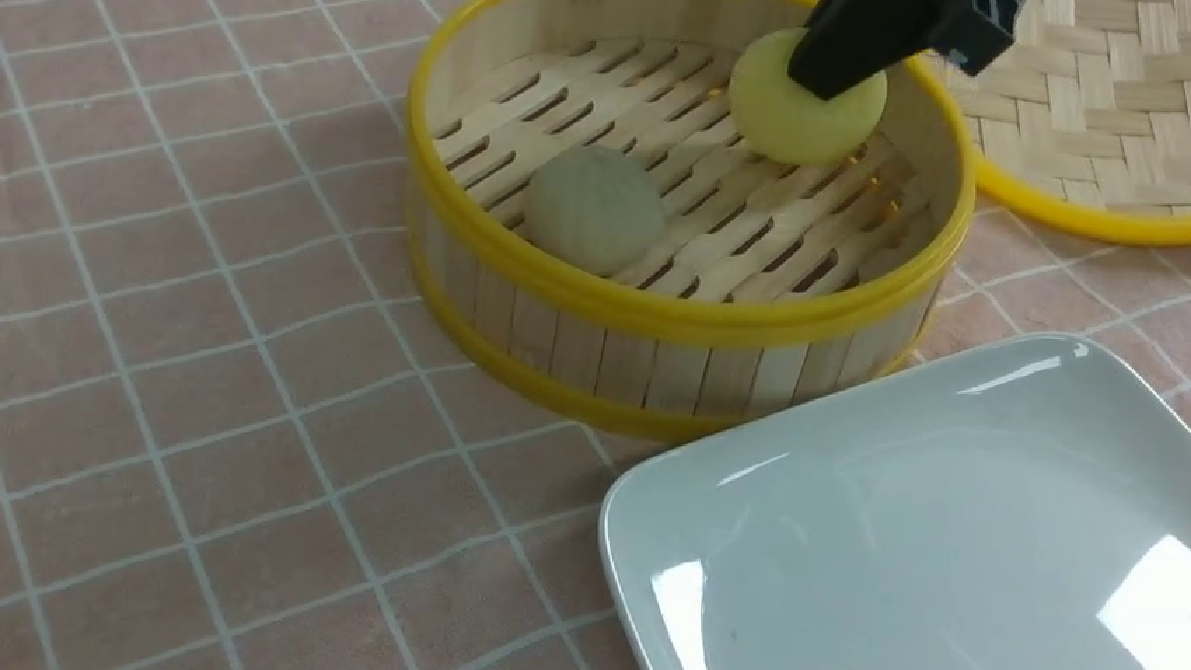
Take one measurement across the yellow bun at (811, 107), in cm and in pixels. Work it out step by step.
Actual span: about 5.9 cm
Endpoints: (734, 65), (867, 138)
Span in pixels = sqrt((867 - 734)^2 + (138 - 65)^2) = 152 px
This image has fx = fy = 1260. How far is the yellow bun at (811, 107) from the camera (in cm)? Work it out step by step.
Depth = focal length * actual span / span in pixels = 1260 * 5.9 / 152 = 48.9 cm
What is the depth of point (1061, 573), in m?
0.44
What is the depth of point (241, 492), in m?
0.42
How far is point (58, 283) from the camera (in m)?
0.47
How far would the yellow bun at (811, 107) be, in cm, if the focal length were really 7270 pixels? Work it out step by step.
Depth = focal length * actual span / span in pixels = 7270 * 5.9 / 152 = 282.2 cm
